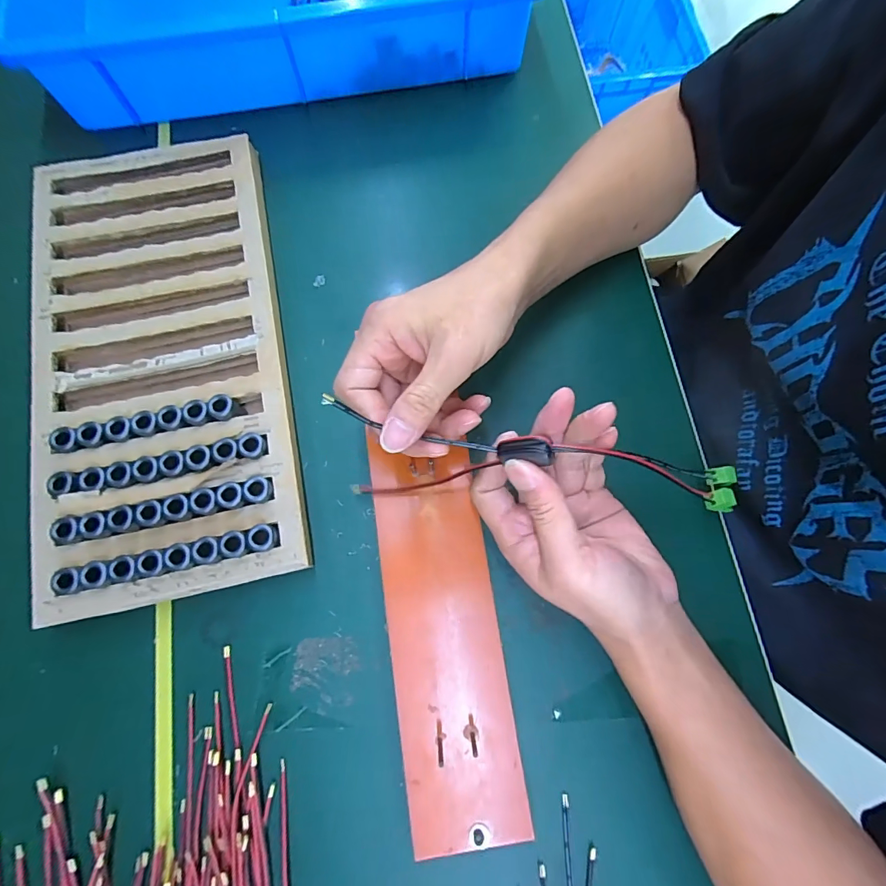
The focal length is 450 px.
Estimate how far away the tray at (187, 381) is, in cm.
33.2
